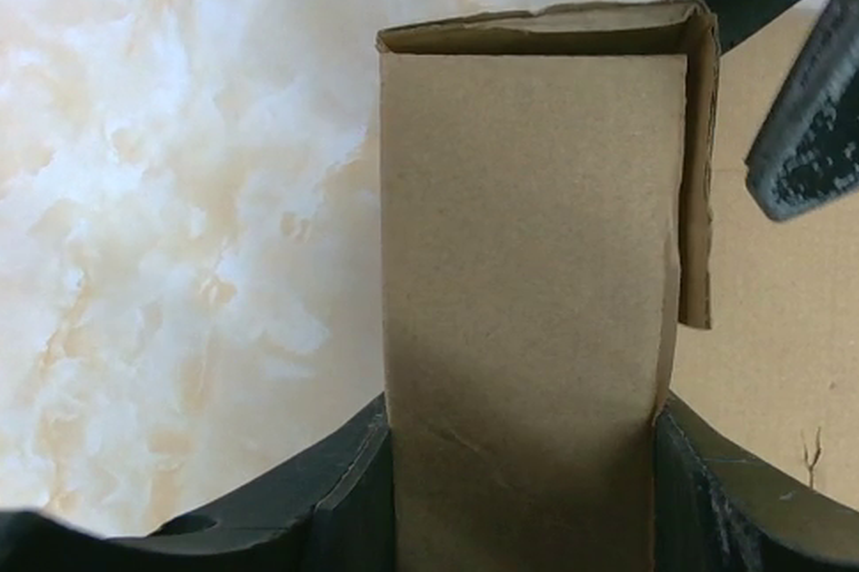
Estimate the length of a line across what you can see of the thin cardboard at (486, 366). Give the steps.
Real size ~ 4.6 cm
Edges: (386, 366), (670, 366)
Size in the image = 670 - 386 = 284 px
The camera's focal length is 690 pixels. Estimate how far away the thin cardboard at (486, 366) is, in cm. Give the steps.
Depth = focal length * real size / size in the image = 690 * 4.6 / 284 = 11.2 cm
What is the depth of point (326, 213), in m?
0.202
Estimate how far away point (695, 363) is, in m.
0.211
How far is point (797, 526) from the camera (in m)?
0.073
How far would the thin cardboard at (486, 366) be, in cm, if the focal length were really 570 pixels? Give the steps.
Depth = focal length * real size / size in the image = 570 * 4.6 / 284 = 9.2 cm
